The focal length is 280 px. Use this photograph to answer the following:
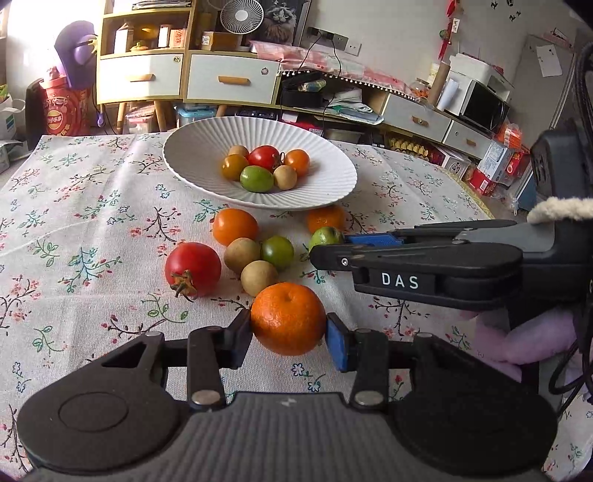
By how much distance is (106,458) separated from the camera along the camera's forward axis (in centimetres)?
3.3

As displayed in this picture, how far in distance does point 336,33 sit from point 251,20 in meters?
0.486

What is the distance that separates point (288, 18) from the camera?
0.951 metres

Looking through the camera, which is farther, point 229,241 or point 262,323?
point 229,241

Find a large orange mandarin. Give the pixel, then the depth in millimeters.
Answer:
(287,319), 130 millimeters

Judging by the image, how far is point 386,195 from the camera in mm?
350

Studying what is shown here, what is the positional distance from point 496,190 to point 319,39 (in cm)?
155.6

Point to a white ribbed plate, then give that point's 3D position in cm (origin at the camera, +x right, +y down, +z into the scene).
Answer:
(192, 159), at (-10.0, -10.0, 26.9)

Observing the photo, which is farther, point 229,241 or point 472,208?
point 472,208

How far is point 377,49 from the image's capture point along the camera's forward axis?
1.146 meters

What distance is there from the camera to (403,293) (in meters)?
0.122

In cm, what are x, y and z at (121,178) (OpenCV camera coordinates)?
(-18.3, -8.3, 25.6)

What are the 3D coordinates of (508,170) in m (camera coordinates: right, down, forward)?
(1.534, -0.580, 1.396)

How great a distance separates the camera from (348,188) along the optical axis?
26.0 cm

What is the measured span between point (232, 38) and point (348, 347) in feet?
3.904

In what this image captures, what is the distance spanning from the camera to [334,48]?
1.093 meters

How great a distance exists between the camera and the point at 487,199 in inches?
59.23

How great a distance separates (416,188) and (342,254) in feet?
1.012

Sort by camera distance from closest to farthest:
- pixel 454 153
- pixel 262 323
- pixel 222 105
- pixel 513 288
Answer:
1. pixel 513 288
2. pixel 262 323
3. pixel 222 105
4. pixel 454 153

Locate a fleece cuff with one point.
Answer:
[559, 209]

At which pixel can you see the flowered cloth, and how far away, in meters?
(92, 222), 0.210 meters
